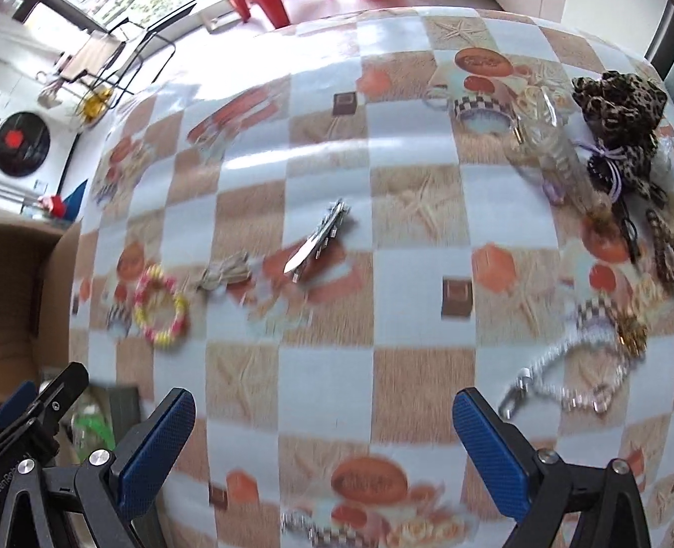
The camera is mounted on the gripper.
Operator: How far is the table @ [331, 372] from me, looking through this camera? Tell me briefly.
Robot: 19.7 centimetres, roughly.
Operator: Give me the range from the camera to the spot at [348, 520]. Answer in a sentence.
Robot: That's 17.0 centimetres.
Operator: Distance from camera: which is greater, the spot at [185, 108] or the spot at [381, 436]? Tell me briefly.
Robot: Farther: the spot at [185, 108]
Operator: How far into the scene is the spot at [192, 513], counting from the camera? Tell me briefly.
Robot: Roughly 20.0 centimetres from the viewpoint.
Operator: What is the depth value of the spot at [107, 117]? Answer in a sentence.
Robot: It's 145.0 centimetres away.
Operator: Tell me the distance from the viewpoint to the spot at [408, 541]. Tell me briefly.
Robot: Roughly 15.5 centimetres.
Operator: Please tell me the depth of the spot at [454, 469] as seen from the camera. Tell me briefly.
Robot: Around 16.2 centimetres.
